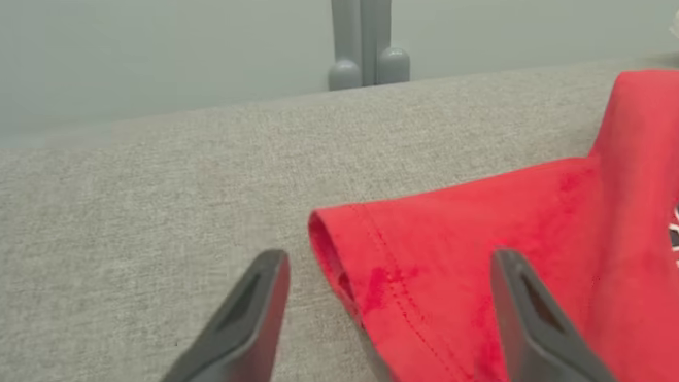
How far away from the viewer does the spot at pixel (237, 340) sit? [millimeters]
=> 79 mm
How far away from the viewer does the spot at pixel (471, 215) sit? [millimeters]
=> 179 mm
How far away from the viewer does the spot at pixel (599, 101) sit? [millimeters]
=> 273 mm
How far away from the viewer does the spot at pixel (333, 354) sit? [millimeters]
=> 149 mm
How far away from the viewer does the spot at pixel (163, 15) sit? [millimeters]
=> 541 mm
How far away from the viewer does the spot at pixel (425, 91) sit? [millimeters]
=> 302 mm
